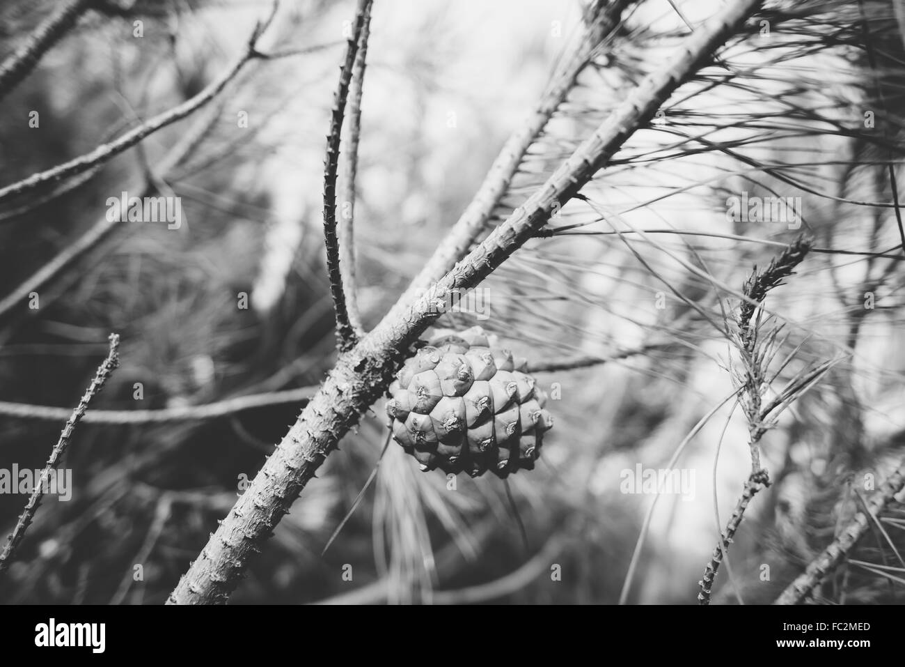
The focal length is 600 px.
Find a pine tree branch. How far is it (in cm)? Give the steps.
Location: (752, 392)
Opposite edges: (709, 603), (796, 239)
Size in the image = sqrt((796 - 709)**2 + (603 - 239)**2) = 374 px
Physical size ~ 14.7 cm
Depth = focal length * physical size / size in the image = 600 * 14.7 / 374 = 23.6 cm
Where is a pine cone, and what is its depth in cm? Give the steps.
Location: (468, 406)
Opposite edges: (397, 375), (540, 438)
Size in the image = sqrt((540 - 397)**2 + (438 - 375)**2) = 156 px
Physical size ~ 6.8 cm
Depth = focal length * physical size / size in the image = 600 * 6.8 / 156 = 26.2 cm
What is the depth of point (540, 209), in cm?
22.6
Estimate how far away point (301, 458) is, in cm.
26.2
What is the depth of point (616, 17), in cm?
32.3
